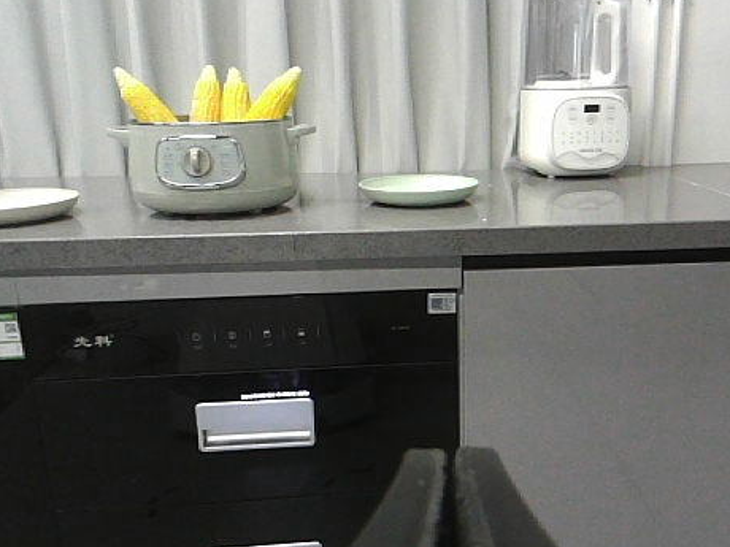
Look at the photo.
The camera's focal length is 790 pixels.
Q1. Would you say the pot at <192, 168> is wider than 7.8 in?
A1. nope

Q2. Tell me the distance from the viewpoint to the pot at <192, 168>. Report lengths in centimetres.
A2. 107.3 cm

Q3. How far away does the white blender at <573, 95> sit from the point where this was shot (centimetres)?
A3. 142.2 cm

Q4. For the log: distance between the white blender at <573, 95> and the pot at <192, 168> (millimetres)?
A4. 697 mm

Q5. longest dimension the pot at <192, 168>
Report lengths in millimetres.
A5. 234 mm

